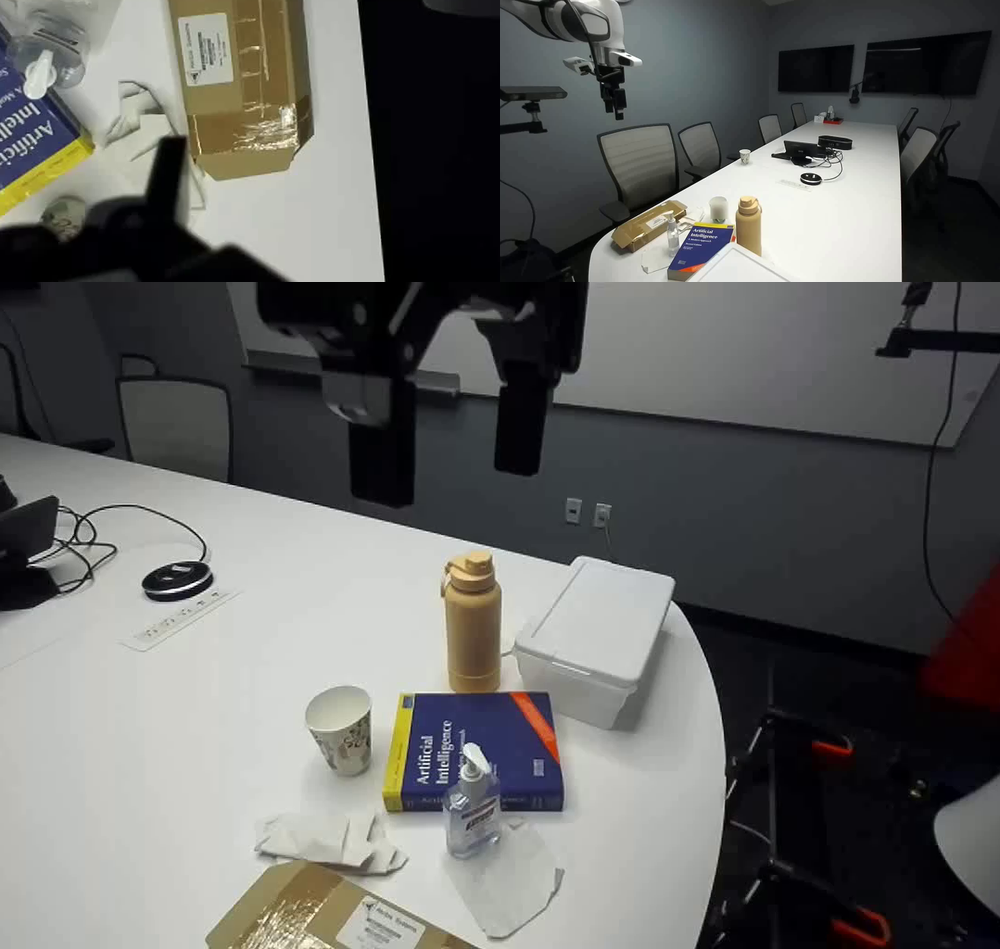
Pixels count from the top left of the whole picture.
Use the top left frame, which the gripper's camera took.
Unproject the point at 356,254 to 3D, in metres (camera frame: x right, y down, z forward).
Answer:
(0.144, 0.152, 0.845)

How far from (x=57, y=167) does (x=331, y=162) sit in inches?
13.18

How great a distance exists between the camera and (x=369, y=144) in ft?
2.573

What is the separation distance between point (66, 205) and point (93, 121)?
0.104m

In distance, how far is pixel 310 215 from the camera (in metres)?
0.807

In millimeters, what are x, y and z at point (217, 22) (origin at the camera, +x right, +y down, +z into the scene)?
(-34, -123, 625)

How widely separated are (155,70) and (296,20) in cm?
17.0

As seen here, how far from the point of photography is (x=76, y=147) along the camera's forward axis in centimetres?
66.4

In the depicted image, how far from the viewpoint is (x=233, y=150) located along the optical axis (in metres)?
0.689

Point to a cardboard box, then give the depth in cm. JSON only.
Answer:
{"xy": [240, 29], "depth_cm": 63.1}

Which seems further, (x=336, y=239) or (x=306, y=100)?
(x=336, y=239)

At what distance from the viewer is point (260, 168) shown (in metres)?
0.706

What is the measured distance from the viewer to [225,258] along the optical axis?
99mm

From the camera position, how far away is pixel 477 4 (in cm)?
81.4

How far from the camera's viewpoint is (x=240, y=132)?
2.234ft

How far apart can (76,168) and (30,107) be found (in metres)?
0.107

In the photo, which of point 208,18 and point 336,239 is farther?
point 336,239
